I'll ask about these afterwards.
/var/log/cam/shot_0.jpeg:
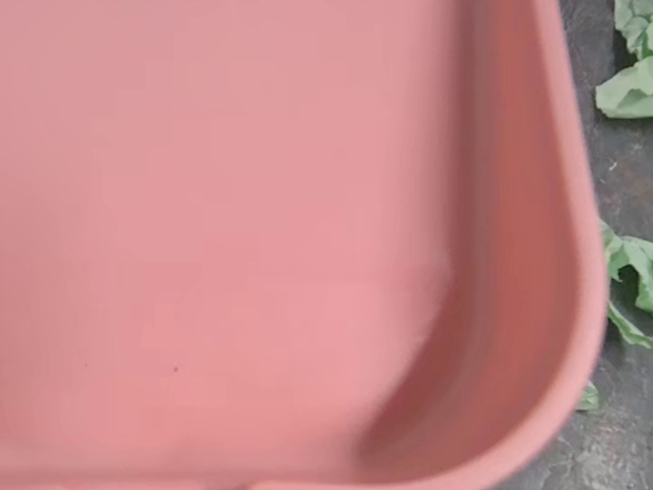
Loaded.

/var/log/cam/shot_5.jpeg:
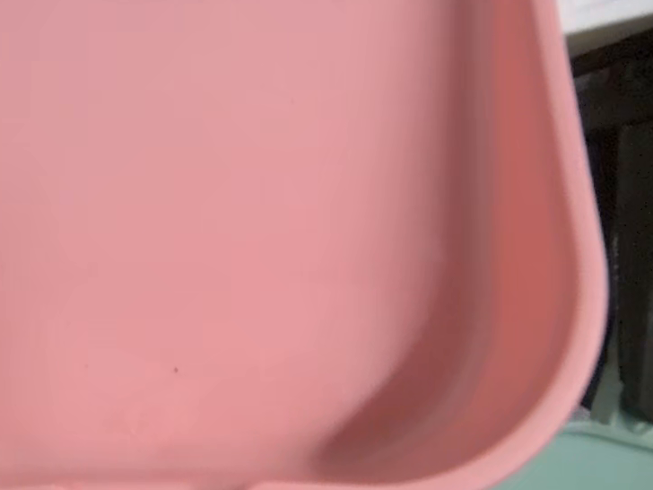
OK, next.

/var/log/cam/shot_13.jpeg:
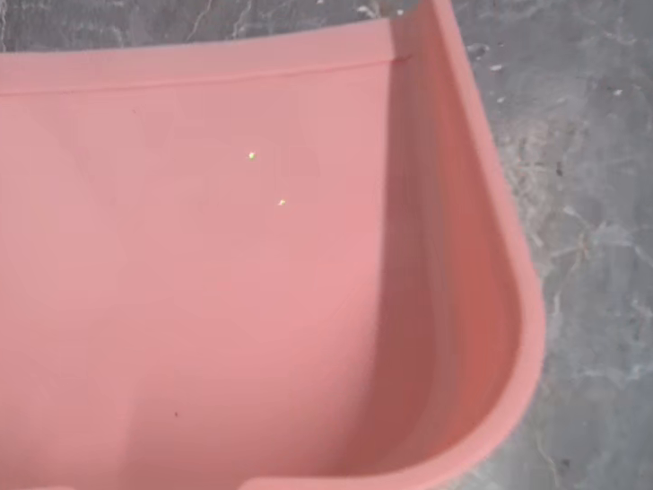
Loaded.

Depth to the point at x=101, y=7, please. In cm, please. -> around 18.1cm
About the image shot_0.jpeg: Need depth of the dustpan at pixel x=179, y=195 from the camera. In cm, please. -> around 12.5cm
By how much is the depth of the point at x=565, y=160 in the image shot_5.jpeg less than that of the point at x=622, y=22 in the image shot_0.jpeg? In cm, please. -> 33.6cm
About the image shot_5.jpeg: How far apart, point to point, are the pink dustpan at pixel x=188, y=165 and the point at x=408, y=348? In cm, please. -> around 5.7cm
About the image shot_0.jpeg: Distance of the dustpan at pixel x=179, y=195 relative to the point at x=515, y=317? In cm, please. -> around 6.7cm
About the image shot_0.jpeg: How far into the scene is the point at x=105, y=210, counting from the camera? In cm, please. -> around 12.2cm
